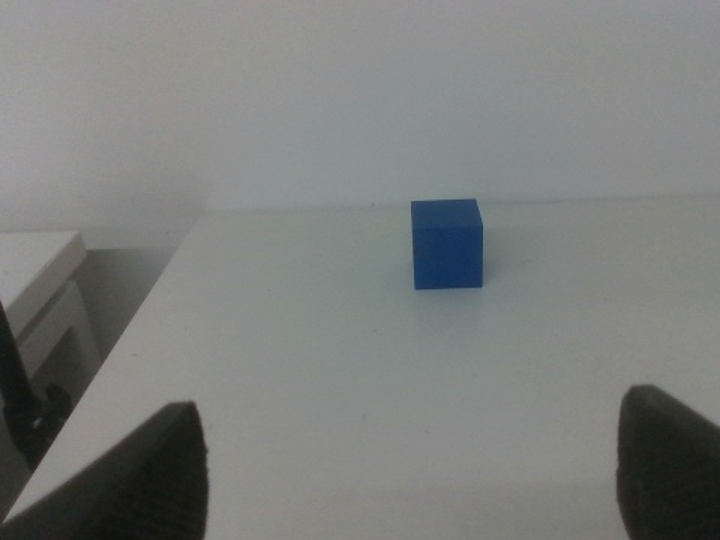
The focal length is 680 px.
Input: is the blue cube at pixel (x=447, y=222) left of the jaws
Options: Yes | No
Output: No
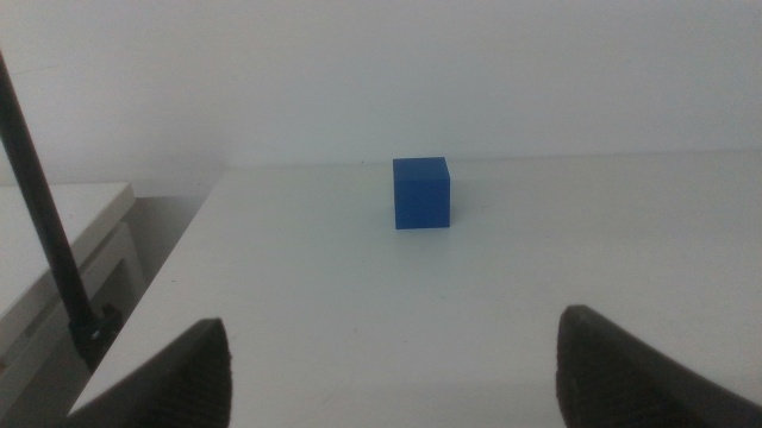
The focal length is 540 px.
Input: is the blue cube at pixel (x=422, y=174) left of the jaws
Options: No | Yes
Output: No
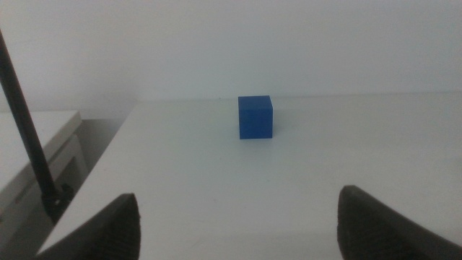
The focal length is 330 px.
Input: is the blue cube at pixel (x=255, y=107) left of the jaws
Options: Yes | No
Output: No
